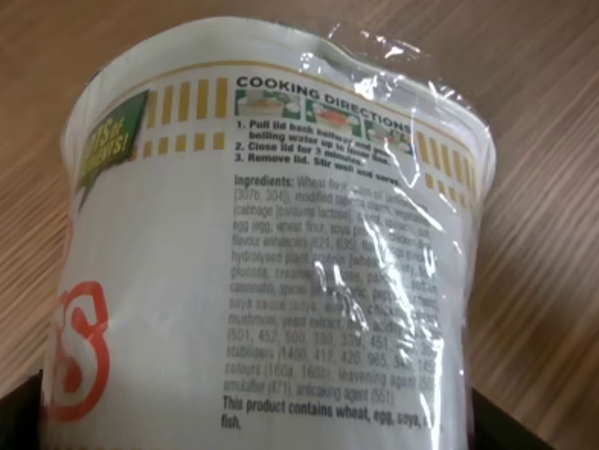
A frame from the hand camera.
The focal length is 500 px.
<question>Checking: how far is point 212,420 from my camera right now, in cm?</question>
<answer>around 6.2 centimeters</answer>
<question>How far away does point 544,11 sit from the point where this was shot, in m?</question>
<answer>around 0.329 meters</answer>
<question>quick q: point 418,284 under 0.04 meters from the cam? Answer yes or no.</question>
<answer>no</answer>
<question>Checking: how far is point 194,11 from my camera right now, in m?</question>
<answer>around 0.227 meters</answer>
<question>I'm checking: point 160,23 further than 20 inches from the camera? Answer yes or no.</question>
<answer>no</answer>
